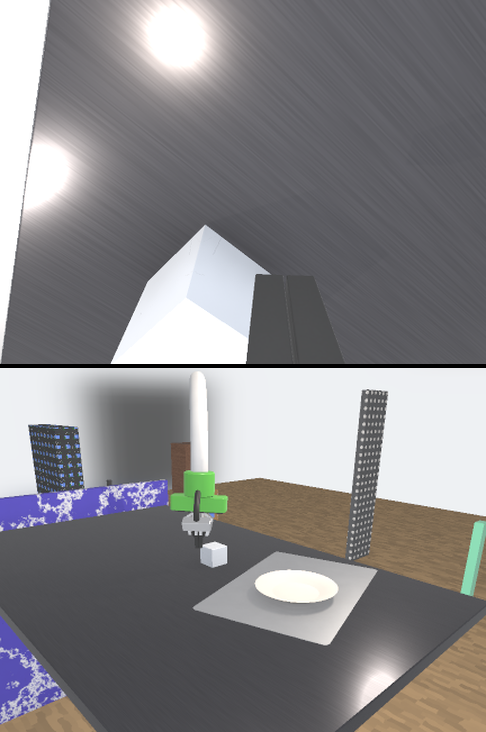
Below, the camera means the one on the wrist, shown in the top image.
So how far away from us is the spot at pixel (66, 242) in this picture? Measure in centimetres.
Around 15.1 centimetres
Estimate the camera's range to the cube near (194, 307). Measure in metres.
Around 0.101 metres
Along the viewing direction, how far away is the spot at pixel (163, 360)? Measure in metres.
Around 0.111 metres
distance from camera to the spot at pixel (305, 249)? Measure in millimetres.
Around 150 millimetres
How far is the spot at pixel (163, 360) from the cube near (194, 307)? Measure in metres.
Around 0.030 metres
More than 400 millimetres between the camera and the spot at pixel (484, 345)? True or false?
False
